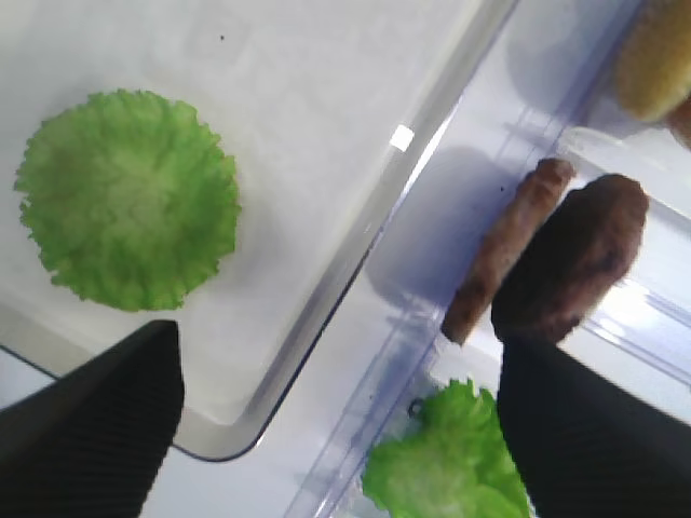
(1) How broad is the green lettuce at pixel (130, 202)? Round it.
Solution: approx. 11 centimeters
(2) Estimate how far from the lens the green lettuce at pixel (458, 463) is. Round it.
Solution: approx. 23 centimeters
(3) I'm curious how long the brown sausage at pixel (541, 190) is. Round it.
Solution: approx. 9 centimeters
